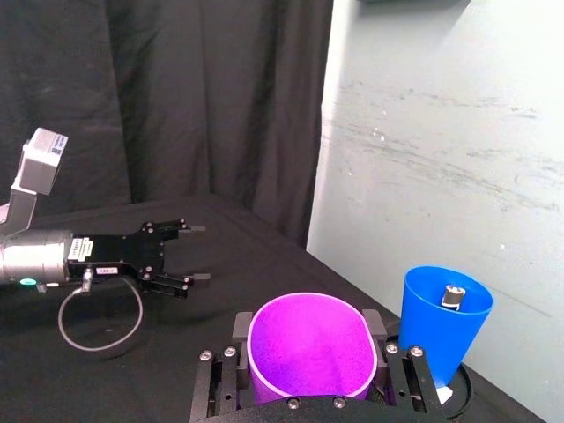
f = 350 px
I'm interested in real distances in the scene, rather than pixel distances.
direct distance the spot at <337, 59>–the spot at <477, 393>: 31.1 inches
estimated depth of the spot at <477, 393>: 15.2 inches
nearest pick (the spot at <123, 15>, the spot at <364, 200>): the spot at <123, 15>
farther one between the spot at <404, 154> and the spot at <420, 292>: the spot at <404, 154>
